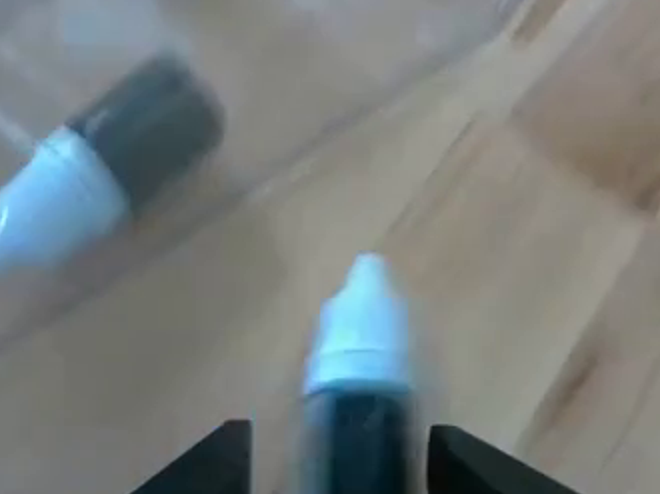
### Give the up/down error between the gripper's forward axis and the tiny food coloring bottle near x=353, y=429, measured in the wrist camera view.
In the wrist view, the vertical jog that puts the tool tip in line with the tiny food coloring bottle near x=353, y=429 is 0.2 inches up.

